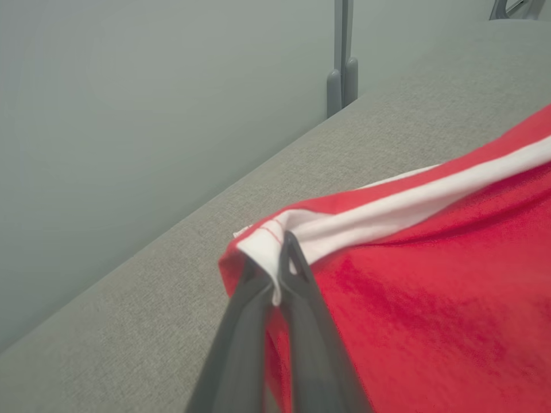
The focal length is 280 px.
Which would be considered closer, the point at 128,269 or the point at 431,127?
the point at 128,269

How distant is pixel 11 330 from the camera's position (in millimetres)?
403

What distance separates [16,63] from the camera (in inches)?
10.13

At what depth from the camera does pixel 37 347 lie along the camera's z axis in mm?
190

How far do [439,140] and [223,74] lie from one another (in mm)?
316

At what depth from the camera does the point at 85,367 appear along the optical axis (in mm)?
173

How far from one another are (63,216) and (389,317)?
41.0 centimetres

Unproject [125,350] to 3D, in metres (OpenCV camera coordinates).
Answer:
(-0.093, 0.089, 0.175)

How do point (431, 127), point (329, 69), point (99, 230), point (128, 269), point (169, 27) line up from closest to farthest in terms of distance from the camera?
point (128, 269) < point (431, 127) < point (169, 27) < point (99, 230) < point (329, 69)

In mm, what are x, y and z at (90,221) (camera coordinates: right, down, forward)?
(-264, 22, 402)

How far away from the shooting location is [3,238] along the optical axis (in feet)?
1.10

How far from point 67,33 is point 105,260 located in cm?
32.4

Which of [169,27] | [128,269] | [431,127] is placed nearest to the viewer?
[128,269]

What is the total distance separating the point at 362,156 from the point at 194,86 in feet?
0.89

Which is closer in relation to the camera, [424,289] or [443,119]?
[424,289]

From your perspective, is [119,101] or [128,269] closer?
[128,269]

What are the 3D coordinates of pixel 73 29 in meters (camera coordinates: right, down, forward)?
(-0.205, -0.180, 0.274)

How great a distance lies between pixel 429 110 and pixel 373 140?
2.88 inches

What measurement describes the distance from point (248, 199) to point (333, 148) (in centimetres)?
10.1

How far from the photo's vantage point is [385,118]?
296 mm

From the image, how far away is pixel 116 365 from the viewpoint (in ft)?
0.56

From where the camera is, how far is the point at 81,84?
307 mm

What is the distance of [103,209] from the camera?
407 mm
